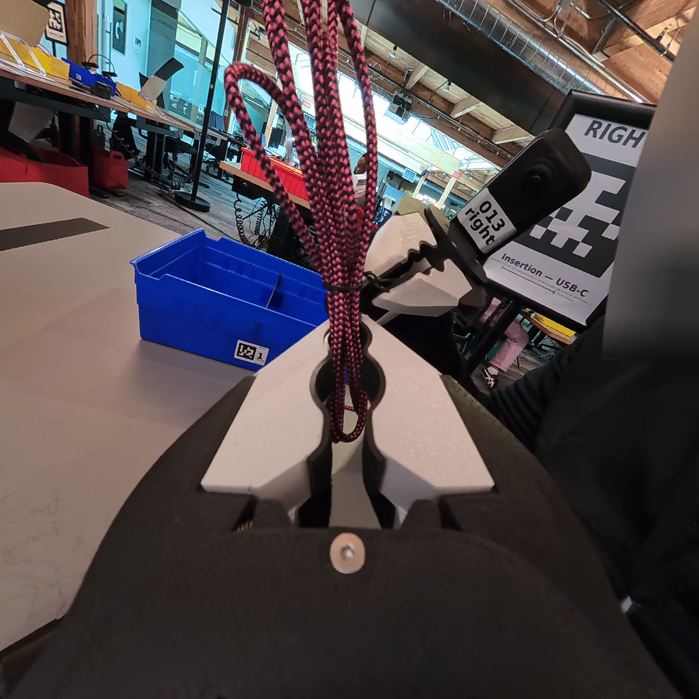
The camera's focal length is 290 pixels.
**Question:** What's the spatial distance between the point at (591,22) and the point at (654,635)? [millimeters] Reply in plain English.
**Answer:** The direct distance between the point at (591,22) and the point at (654,635) works out to 5043 millimeters.

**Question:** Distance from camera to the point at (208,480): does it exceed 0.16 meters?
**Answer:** No.

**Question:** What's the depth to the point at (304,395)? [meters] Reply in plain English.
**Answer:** Looking through the camera, the point at (304,395) is about 0.087 meters away.

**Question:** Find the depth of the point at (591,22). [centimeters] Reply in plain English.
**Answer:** Measured from the camera, the point at (591,22) is 299.5 centimeters away.

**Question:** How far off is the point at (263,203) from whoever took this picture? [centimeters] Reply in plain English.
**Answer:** The distance from the camera to the point at (263,203) is 336.2 centimeters.

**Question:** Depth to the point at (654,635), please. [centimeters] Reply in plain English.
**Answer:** Measured from the camera, the point at (654,635) is 18.7 centimeters away.

